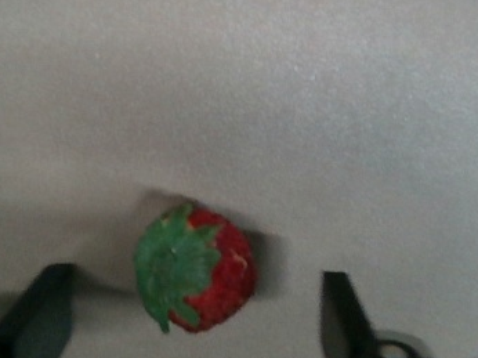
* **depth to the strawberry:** 6 inches
